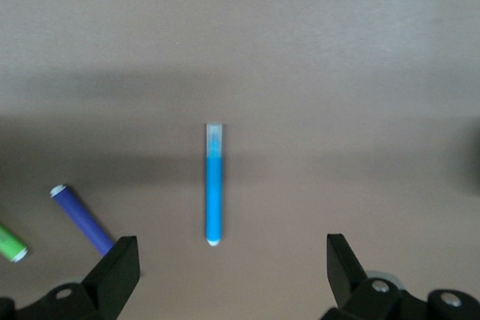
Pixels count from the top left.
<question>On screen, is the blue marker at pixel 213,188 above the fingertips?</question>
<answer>yes</answer>
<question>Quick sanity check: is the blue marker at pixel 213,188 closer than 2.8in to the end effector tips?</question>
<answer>no</answer>
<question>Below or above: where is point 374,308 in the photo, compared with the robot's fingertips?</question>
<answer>below</answer>
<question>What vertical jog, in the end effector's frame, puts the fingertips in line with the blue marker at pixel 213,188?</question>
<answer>down 1.1in</answer>
